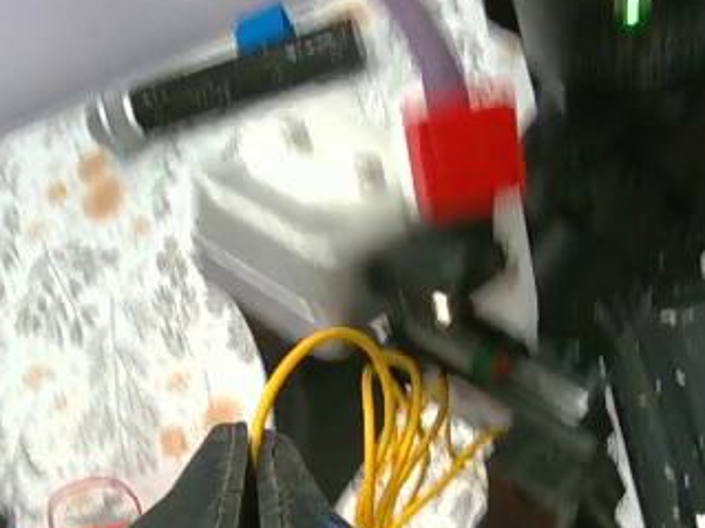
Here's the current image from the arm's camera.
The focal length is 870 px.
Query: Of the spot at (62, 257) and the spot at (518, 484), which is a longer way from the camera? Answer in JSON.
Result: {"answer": "spot at (62, 257)"}
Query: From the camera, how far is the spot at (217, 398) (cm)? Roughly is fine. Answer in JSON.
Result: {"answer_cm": 58}
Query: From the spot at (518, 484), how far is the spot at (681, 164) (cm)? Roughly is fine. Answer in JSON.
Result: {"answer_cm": 10}
